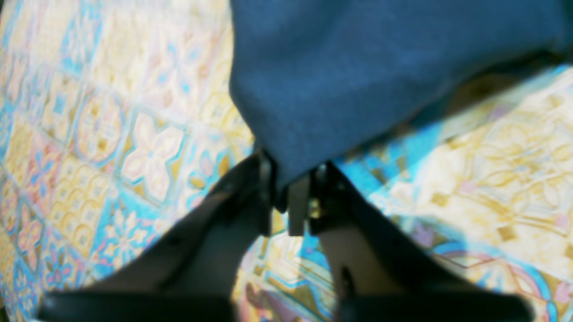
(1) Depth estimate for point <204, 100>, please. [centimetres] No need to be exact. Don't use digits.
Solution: Twenty-one centimetres
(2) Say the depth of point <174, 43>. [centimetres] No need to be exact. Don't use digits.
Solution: Twenty-three centimetres
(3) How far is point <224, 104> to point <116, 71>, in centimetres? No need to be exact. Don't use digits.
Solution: Sixteen centimetres
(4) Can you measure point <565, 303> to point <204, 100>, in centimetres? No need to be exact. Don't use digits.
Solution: Twenty-six centimetres
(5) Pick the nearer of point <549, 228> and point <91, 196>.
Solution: Point <549, 228>
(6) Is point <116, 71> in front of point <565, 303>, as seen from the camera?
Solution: No
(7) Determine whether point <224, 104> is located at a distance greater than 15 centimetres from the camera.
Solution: Yes
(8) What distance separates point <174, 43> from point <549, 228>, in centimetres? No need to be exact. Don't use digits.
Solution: Thirty centimetres
